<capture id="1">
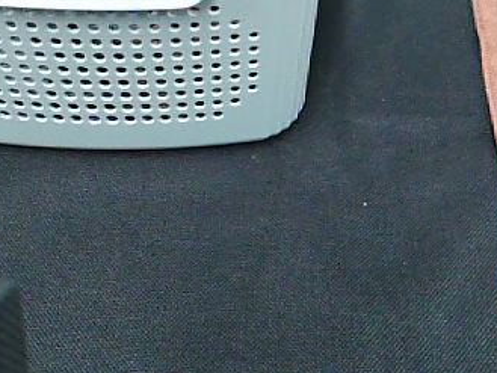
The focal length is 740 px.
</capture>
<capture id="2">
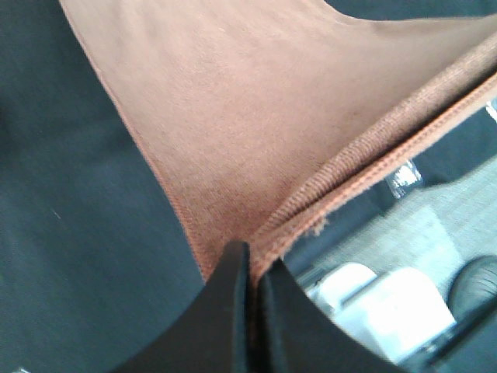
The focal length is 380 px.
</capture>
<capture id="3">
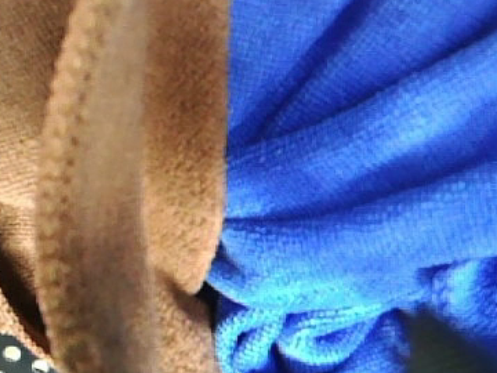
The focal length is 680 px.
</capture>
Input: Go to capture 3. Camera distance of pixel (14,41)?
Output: roughly 5.2 inches
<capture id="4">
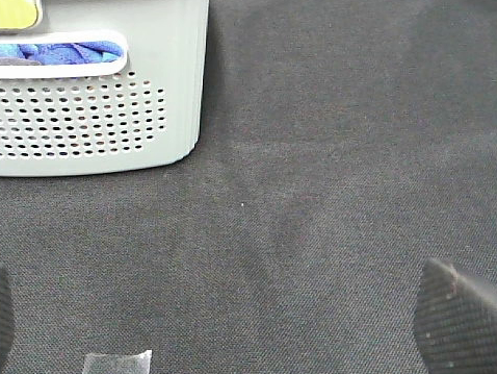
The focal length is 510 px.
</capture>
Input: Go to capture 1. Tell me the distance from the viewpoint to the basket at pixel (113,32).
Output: roughly 14.8 inches
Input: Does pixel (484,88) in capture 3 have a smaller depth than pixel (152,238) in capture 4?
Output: yes
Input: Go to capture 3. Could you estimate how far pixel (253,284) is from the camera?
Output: roughly 5.8 inches
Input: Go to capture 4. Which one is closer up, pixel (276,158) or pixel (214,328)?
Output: pixel (214,328)
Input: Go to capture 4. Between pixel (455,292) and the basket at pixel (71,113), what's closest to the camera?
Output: pixel (455,292)
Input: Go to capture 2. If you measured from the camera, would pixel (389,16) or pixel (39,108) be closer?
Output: pixel (39,108)
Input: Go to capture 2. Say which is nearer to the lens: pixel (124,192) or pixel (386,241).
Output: pixel (124,192)
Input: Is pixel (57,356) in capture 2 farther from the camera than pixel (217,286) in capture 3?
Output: yes
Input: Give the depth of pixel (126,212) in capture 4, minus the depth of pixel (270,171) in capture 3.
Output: 11.0 inches
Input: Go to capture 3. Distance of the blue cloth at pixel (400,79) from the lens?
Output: roughly 4.8 inches
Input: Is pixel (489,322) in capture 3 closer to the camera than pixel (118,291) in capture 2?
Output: yes
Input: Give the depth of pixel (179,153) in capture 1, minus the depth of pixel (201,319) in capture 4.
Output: 3.4 inches
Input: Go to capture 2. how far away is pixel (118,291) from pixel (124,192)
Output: roughly 3.7 inches
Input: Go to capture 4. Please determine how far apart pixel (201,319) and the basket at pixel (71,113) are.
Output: roughly 7.0 inches
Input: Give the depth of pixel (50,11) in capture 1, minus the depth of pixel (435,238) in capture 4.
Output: -2.3 inches
